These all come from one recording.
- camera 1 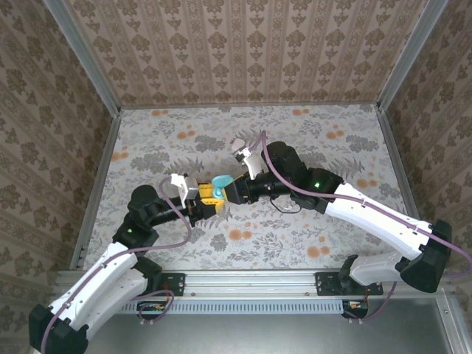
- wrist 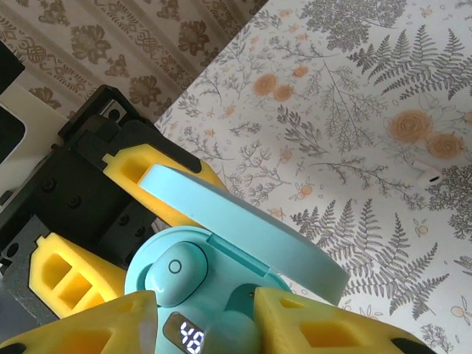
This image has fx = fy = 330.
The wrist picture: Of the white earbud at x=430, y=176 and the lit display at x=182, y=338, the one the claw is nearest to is the lit display.
